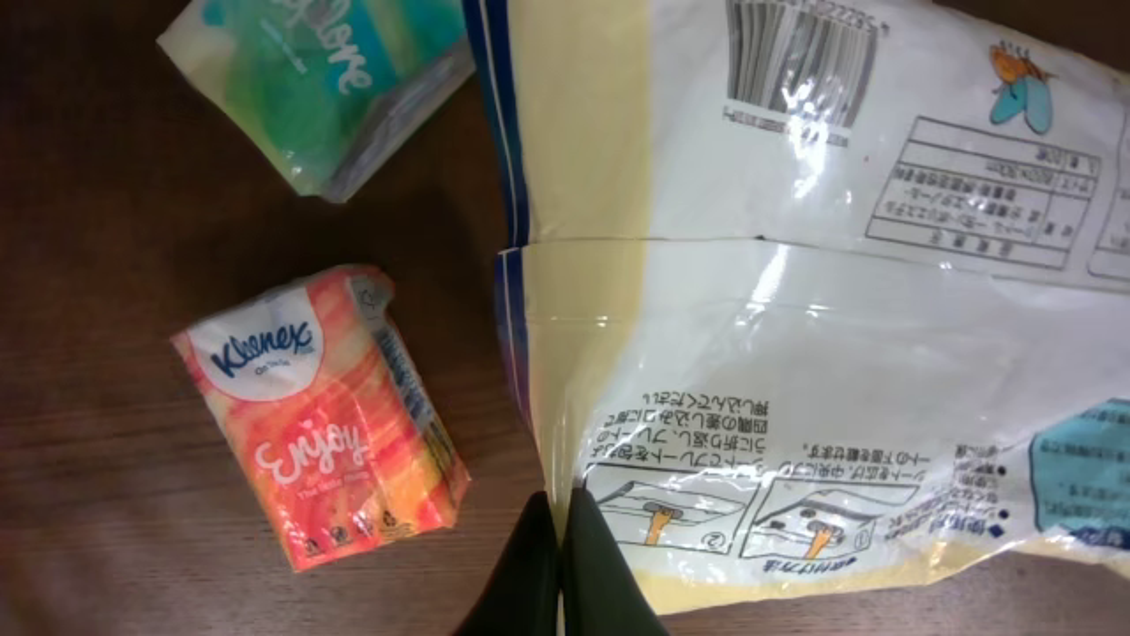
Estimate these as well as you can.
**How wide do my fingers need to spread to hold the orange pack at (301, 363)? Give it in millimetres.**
roughly 51 millimetres

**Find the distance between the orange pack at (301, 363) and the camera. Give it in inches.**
roughly 5.6 inches

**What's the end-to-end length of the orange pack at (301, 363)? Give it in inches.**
roughly 2.8 inches

